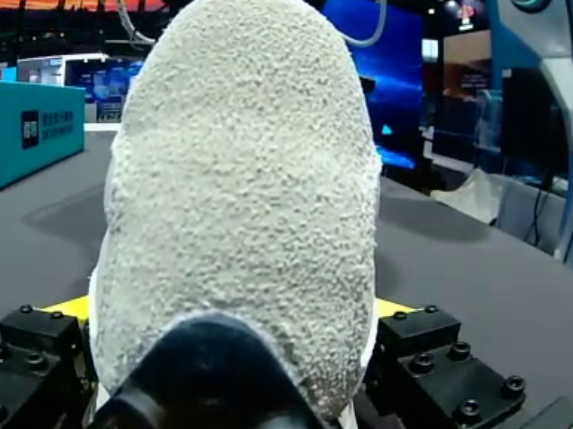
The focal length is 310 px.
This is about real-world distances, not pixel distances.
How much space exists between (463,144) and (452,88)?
0.97 meters

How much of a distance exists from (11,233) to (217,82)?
0.826 feet

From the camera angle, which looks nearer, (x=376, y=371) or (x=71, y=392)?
(x=71, y=392)

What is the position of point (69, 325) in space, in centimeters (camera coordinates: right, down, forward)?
(-5.7, 3.2, 6.6)

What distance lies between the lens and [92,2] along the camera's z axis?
380.5 centimetres

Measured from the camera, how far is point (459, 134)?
174.88 inches

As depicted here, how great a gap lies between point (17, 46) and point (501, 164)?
22.851ft

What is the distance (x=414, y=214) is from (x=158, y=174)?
362 millimetres

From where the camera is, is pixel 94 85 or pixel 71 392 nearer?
pixel 71 392

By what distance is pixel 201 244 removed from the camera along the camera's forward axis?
5.8cm

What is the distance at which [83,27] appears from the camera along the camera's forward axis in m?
3.91

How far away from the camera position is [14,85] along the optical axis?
0.27 metres

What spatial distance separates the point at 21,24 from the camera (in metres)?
3.27

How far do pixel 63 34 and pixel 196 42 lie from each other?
6.14 metres

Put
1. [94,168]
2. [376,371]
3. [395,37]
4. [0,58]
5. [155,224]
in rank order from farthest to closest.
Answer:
[0,58] → [395,37] → [94,168] → [376,371] → [155,224]

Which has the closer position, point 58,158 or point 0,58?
point 58,158

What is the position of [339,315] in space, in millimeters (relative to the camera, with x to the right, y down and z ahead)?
(11, 21, 63)

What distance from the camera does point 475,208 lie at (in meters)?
1.81

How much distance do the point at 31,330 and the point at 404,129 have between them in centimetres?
317.4

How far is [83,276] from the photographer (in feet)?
0.54

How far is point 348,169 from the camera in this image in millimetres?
67

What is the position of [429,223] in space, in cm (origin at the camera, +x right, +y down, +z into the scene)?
(16.6, 1.4, 33.8)

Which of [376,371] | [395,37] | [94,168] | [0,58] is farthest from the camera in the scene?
[0,58]
